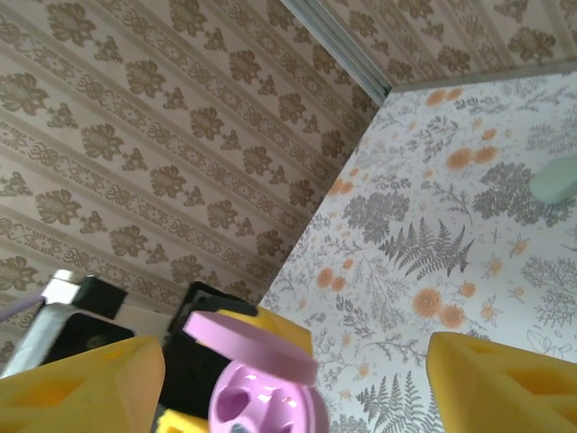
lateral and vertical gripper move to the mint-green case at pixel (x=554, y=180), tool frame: Right 308mm, down 62mm.
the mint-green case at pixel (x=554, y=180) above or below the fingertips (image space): Above.
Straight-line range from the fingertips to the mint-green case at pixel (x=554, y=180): 443mm.
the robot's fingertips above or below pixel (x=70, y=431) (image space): Above.
